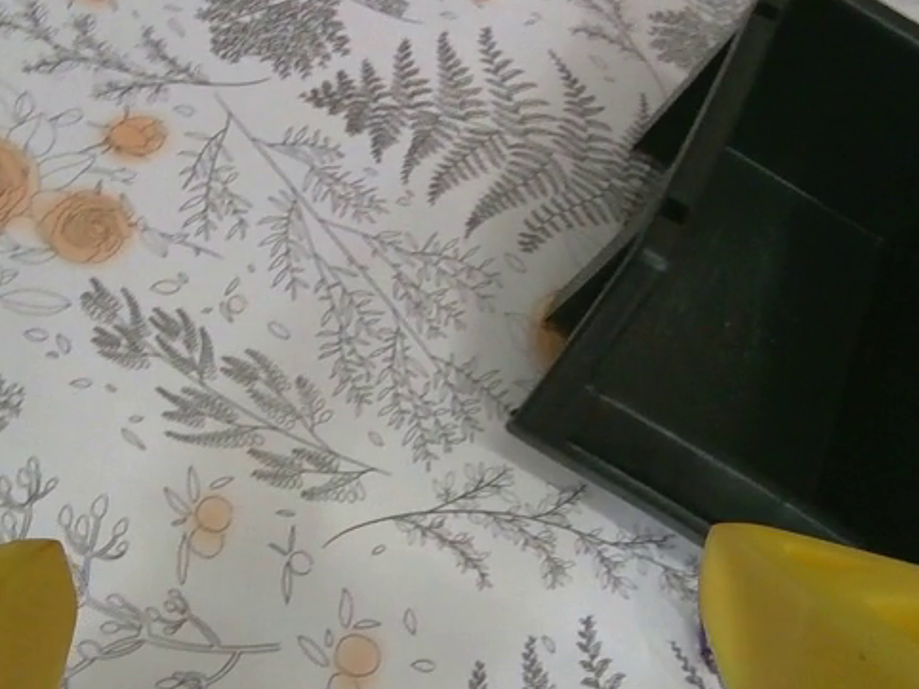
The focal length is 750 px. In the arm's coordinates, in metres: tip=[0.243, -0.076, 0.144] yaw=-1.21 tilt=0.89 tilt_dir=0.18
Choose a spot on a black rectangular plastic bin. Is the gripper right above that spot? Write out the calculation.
Black rectangular plastic bin: at (763, 367)
Where the gripper would land: (280, 603)
Gap right in the image ≈ 0.173 m
Gap up in the image ≈ 0.078 m
Image right, in the arm's axes = (cos(yaw), sin(yaw)) = (cos(-1.21), sin(-1.21)) = (0.353, -0.936)
Image up, in the arm's axes = (-sin(yaw), cos(yaw)) = (0.936, 0.353)
Move = gap right * image right + gap up * image up = 0.173 * (0.353, -0.936) + 0.078 * (0.936, 0.353) = (0.134, -0.134) m
Goal = tip + move = (0.243, -0.076) + (0.134, -0.134) = (0.377, -0.210) m
Length of the move = sqrt(0.134^2 + (-0.134)^2) = 0.190 m
Lined up (within 0.02 m)? 0.190 >= 0.02, so no
